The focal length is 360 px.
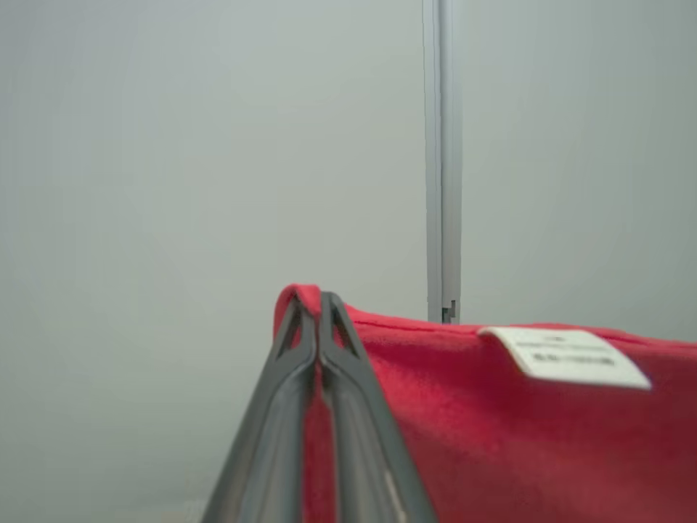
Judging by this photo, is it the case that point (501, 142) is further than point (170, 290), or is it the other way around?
point (501, 142)

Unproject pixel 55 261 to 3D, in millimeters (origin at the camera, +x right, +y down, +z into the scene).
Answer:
(-468, -2, 528)

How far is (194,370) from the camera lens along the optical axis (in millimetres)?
591

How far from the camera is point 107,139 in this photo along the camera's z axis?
529mm

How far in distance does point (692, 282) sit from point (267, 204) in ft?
2.931

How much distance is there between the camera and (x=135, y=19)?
0.521m

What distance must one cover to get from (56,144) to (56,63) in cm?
12.0

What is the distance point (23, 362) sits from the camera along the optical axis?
1.734ft

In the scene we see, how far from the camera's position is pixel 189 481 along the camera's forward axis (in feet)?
1.962

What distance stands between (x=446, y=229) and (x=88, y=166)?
0.607 metres

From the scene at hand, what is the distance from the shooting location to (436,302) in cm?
67.8

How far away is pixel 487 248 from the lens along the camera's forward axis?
2.269ft

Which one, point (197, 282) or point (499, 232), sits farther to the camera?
point (499, 232)

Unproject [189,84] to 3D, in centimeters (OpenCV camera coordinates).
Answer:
(-25.1, -27.9, 54.8)

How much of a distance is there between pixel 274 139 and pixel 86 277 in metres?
0.382

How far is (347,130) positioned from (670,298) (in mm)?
757

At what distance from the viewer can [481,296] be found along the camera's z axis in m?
0.700

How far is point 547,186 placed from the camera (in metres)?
0.696

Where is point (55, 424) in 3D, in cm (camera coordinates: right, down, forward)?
(-50.0, 27.8, 54.7)

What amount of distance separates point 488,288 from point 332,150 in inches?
15.48
